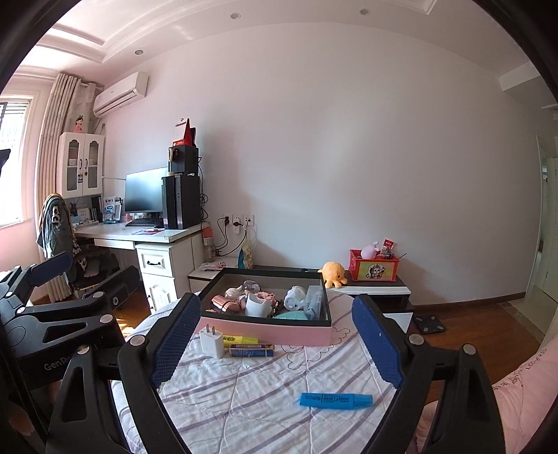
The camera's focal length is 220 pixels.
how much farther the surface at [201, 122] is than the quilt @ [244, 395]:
1274 mm
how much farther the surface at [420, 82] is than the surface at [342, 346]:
790 mm
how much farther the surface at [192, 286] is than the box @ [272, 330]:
1010 mm
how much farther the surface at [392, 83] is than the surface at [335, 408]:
993 mm
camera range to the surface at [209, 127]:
1525 mm
